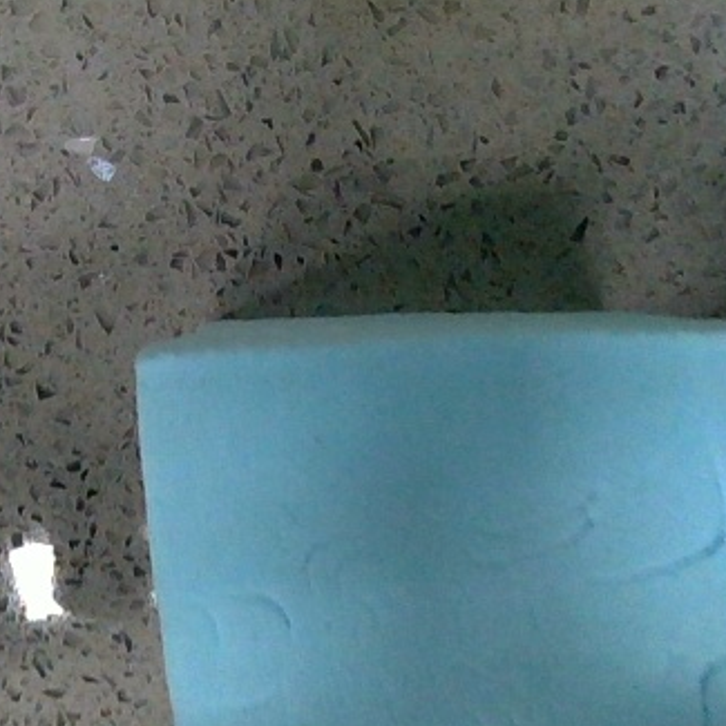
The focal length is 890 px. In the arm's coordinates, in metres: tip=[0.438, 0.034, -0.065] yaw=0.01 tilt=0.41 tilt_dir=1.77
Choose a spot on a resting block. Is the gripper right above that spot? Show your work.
Resting block: pixel (490, 561)
Going straight down, the gripper lands at: (325, 625)
Gap right in the picture ~ 0.013 m
Gap up in the picture ~ 0.014 m
Picture right, in the arm's axes = (cos(yaw), sin(yaw)) = (cos(0.01), sin(0.01)) = (1.000, 0.010)
Picture up, in the arm's axes = (-sin(yaw), cos(yaw)) = (-0.010, 1.000)
Move = gap right * picture right + gap up * picture up = 0.013 * (1.000, 0.010) + 0.014 * (-0.010, 1.000) = (0.013, 0.014) m
Target = tip + move = (0.438, 0.034) + (0.013, 0.014) = (0.451, 0.048) m
Length of the move = sqrt(0.013**2 + 0.014**2) = 0.019 m
Lined up (within 0.02 m)? 0.019 < 0.02, so yes
